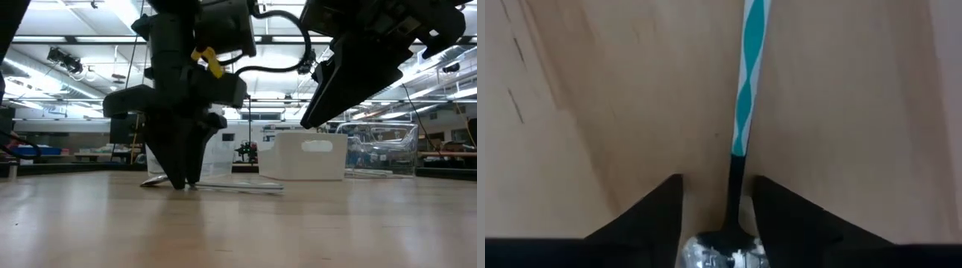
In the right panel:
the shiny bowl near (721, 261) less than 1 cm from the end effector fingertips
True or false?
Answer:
False.
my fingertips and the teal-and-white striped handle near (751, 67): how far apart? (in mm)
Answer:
49
